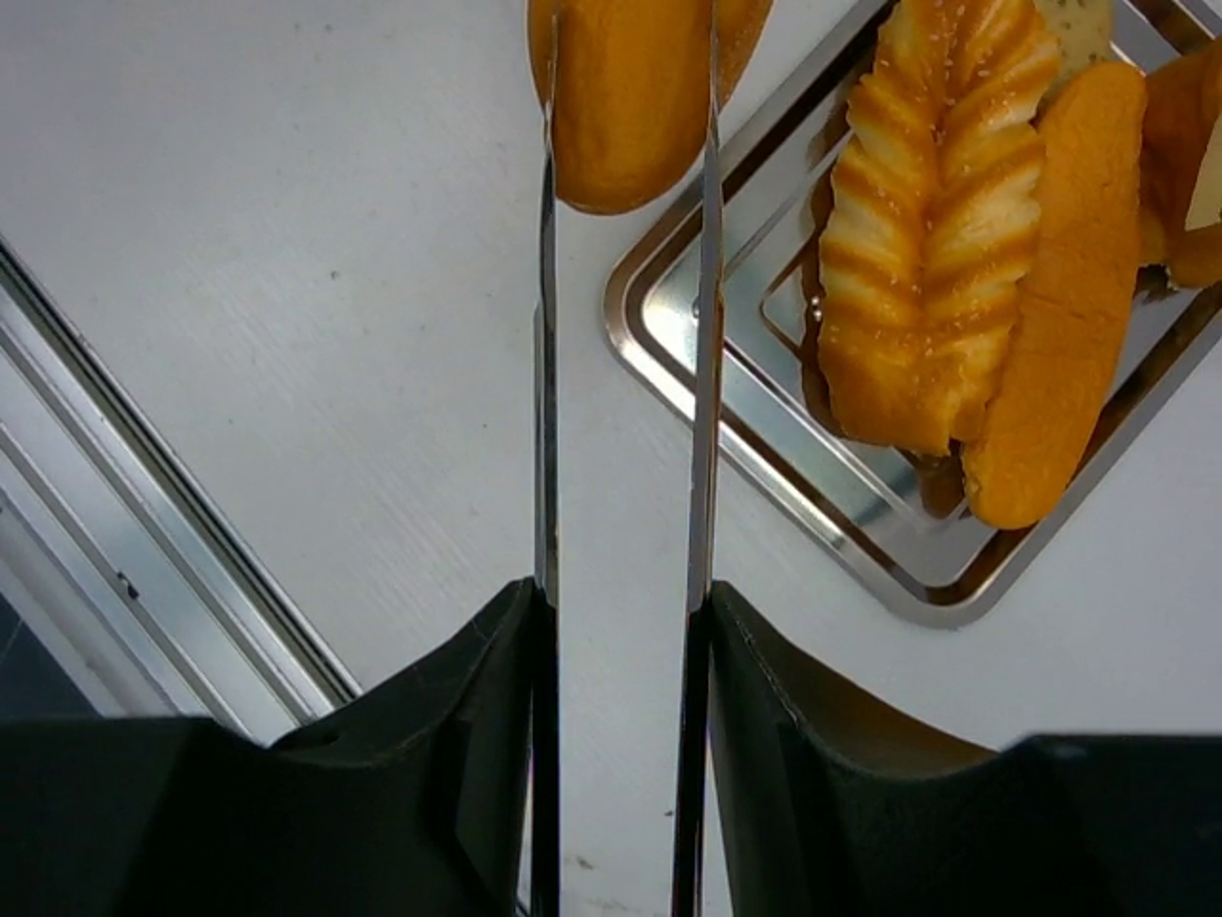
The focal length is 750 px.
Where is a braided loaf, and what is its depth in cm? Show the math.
Location: (927, 247)
Endpoints: (835, 200), (1036, 238)
Apparent size = √((1036 − 835)² + (238 − 200)²) = 205 px
Physical size ≈ 9.0 cm
Distance = focal length × physical size ÷ apparent size = 750 × 9.0 ÷ 205 = 32.9 cm
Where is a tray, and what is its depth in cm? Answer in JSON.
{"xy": [884, 507], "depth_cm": 38.8}
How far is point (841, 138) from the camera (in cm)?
38.5
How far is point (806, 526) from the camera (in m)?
0.383
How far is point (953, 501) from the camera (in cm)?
39.0
